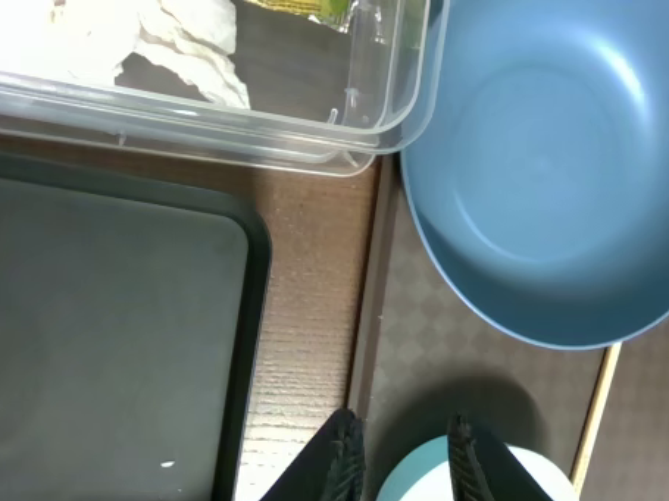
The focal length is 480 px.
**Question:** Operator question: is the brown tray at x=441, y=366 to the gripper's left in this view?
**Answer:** nope

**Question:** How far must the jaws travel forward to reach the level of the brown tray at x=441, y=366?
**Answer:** approx. 15.3 cm

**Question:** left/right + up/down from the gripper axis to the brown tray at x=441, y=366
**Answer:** right 2.4 cm, down 10.3 cm

